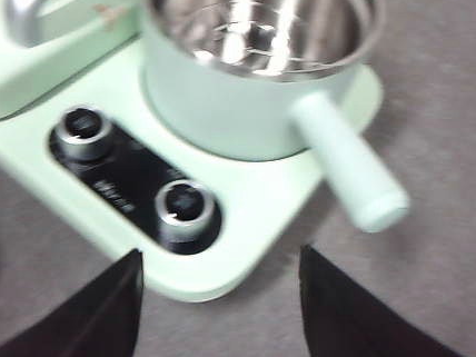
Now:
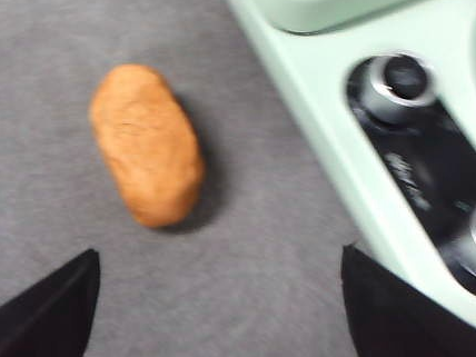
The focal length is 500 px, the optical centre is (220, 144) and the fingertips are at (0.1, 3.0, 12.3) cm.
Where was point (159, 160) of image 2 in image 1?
out of view
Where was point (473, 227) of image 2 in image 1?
[158, 209]
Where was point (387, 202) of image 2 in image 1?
[104, 218]
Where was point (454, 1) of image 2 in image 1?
[119, 60]
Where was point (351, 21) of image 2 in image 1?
[40, 98]
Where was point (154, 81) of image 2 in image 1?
out of view
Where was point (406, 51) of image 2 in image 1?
[82, 105]
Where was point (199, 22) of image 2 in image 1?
out of view
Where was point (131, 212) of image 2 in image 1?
out of view
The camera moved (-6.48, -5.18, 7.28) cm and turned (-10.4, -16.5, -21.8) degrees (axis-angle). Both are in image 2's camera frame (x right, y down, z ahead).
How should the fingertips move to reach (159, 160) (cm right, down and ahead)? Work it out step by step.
In image 1: out of view, so can't triangulate
Estimated depth ≈ 25.5 cm
Right of the camera = (x - centre x) * depth / focal length = (159 - 220) * 25.5 / 500 = -3.1 cm
Down from the camera = (y - centre y) * depth / focal length = (160 - 144) * 25.5 / 500 = 0.8 cm
From the fingertips = (right, down, depth) - fingertips = (-3.1, 0.8, 25.5) - (0.1, 3.0, 12.3) = (-3.2, -2.2, 13.2) cm
Would closing now pinch that exact spot? no
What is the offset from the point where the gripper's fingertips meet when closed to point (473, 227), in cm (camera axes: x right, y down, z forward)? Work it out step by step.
In image 1: (158, 209)
Lens distortion: small
Corrected for the turn = (158, 209) rotated by (10.4, 16.5, 21.8) degrees = (297, 119)
Disparity in x = 297 - 473 = -176 px
Pixels from centre = 297 - 220 = 77 px
Depth = (focal length * move right - pixels from centre * move ahead) / disparity = (500 * (-6.48) - 77 * 7.28) / (-176) = (-3240 - 560.56) / (-176) = -3800.56 / (-176) = 21.6 cm
Right of the camera = (x - centre x) * depth / focal length = (473 - 220) * 21.6 / 500 = 10.9 cm
Down from the camera = (y - centre y) * depth / focal length = (227 - 144) * 21.6 / 500 = 3.6 cm
From the fingertips = (right, down, depth) - fingertips = (10.9, 3.6, 21.6) - (0.1, 3.0, 12.3) = (10.8, 0.6, 9.3) cm
Would closing now pinch that exact spot? no
